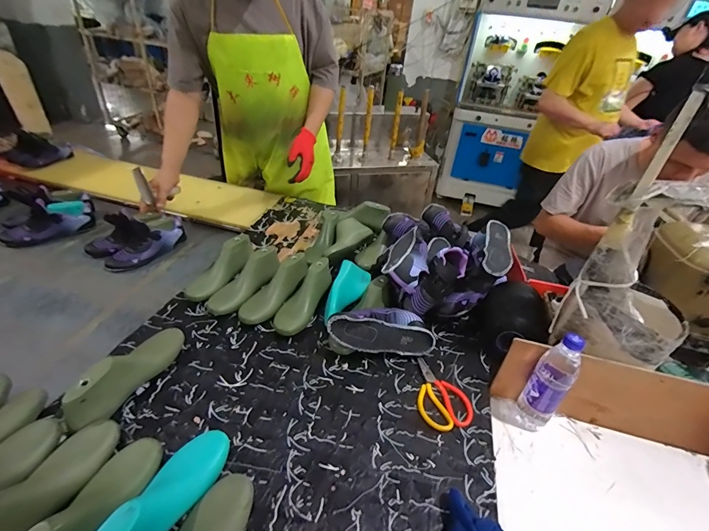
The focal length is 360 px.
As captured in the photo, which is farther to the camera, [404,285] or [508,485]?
[404,285]

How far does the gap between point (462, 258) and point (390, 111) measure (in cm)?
140.9

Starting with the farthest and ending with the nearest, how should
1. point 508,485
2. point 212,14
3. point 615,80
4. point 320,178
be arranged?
1. point 615,80
2. point 320,178
3. point 212,14
4. point 508,485

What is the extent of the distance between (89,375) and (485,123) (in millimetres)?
2681

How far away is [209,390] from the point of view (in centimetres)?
69.0

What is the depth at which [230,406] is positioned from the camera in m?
0.670

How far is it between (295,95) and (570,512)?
1276mm

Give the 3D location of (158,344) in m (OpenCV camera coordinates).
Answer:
(-0.396, 0.161, 0.719)

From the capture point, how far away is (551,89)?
1572 mm

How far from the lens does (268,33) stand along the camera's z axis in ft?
3.426

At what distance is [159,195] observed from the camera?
111.0 cm

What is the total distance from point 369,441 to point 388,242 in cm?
56.2

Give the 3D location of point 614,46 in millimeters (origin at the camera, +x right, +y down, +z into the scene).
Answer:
(1135, -956, 1551)

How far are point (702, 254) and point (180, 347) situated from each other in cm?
112.1

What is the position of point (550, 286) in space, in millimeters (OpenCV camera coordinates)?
(488, 51, 884)

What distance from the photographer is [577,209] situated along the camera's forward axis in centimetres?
124.6

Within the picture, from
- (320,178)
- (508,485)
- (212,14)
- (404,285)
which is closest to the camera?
(508,485)

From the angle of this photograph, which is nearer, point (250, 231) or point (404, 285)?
point (404, 285)

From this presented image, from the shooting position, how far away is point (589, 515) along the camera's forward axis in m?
0.582

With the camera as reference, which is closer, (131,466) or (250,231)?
(131,466)

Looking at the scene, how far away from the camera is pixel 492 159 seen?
2689 mm

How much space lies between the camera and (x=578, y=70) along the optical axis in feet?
5.161

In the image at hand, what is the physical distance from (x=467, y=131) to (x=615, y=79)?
3.556ft
